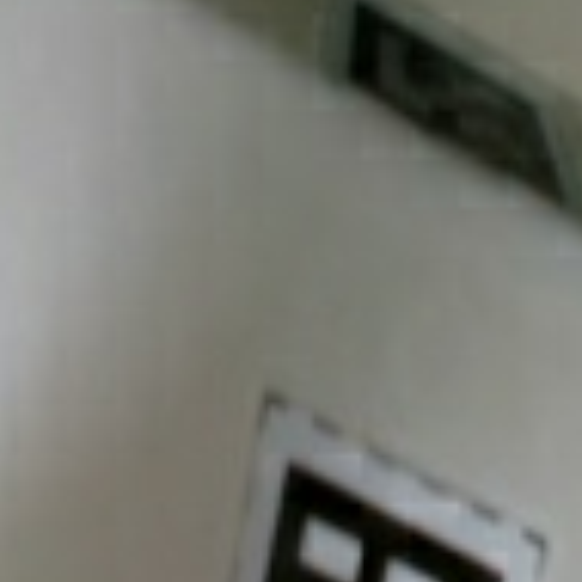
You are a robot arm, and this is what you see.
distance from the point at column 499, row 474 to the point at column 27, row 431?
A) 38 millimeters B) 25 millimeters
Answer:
A) 38 millimeters
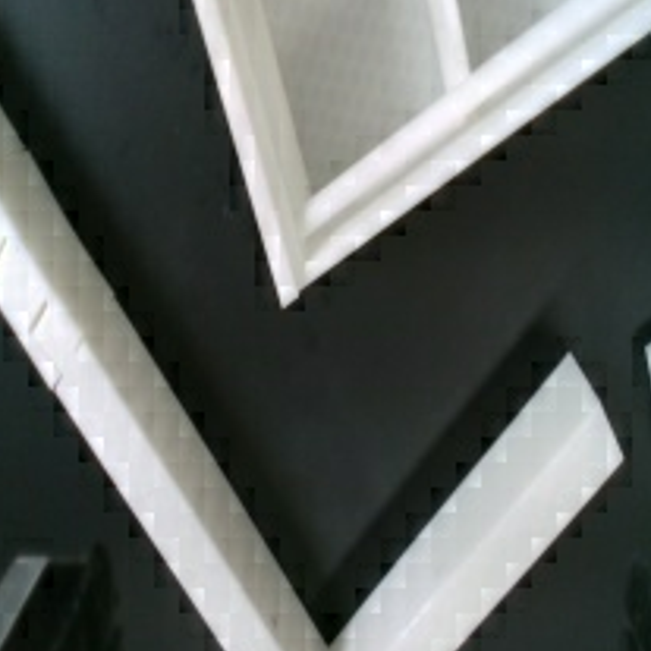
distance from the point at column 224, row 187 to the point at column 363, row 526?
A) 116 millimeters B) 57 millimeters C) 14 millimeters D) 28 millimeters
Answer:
A) 116 millimeters
